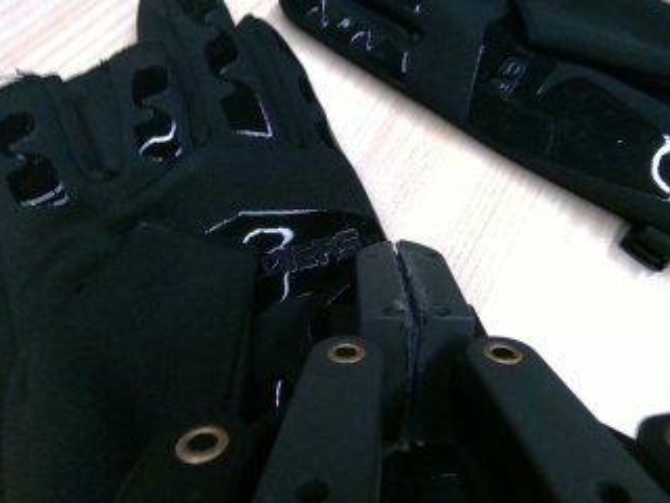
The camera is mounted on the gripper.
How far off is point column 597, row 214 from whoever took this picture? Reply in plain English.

Point column 597, row 214 appears at a camera distance of 13.6 centimeters.

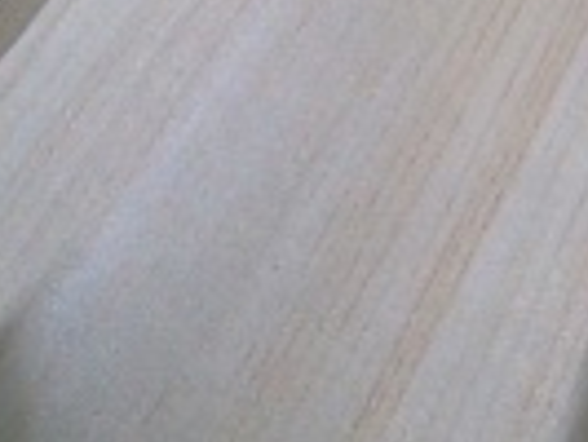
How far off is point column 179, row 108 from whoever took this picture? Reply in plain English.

Point column 179, row 108 appears at a camera distance of 12.3 centimeters.

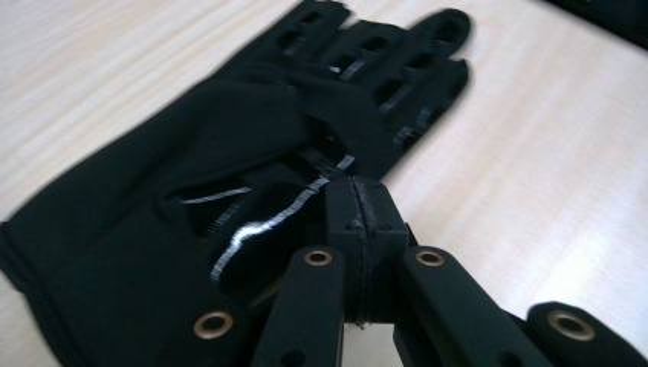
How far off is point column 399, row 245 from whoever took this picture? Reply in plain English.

Point column 399, row 245 appears at a camera distance of 7.9 centimeters.

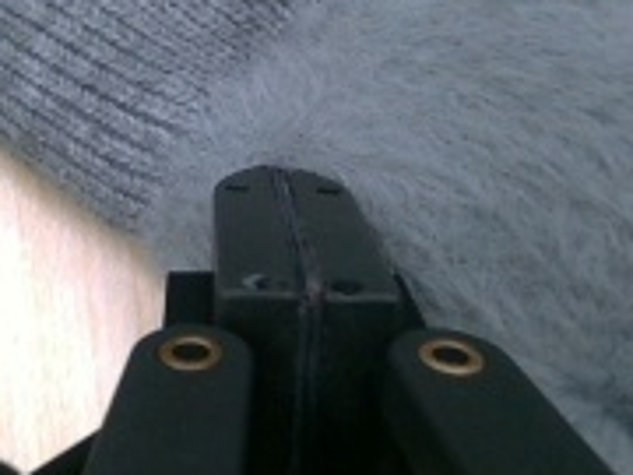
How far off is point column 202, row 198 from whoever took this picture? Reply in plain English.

Point column 202, row 198 appears at a camera distance of 10.5 centimeters.

